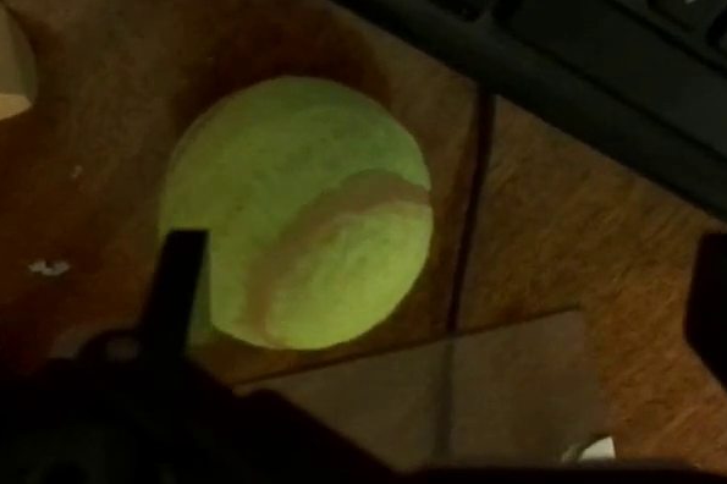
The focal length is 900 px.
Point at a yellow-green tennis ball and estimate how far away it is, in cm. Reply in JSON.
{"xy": [296, 169], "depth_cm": 18.1}
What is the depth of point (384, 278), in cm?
18.7
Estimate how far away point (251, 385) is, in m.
0.273
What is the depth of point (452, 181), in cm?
24.6
